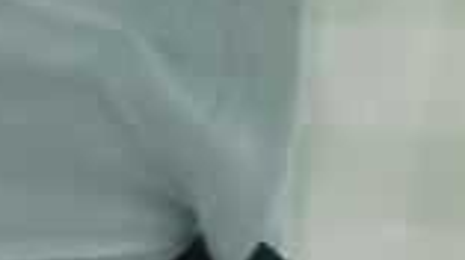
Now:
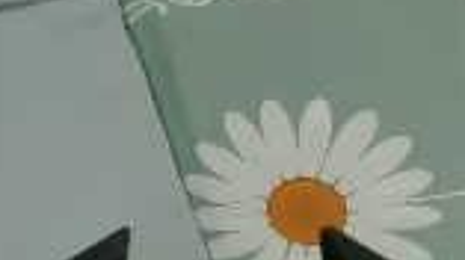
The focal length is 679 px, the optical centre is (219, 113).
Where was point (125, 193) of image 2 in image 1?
out of view
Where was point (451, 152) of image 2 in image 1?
out of view
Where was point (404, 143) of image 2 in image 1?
out of view
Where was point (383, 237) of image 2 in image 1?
out of view
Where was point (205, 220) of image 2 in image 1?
out of view
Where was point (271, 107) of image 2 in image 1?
out of view
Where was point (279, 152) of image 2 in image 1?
out of view
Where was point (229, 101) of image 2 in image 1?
out of view
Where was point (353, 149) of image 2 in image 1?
out of view
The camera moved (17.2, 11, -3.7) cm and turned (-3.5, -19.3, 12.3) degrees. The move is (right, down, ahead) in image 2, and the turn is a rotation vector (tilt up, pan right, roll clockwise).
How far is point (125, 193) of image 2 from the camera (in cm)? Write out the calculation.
In image 1: out of view, so can't triangulate
Depth by eye ≈ 35.5 cm
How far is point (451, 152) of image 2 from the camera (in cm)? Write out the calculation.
In image 1: out of view, so can't triangulate
Depth by eye ≈ 31.3 cm
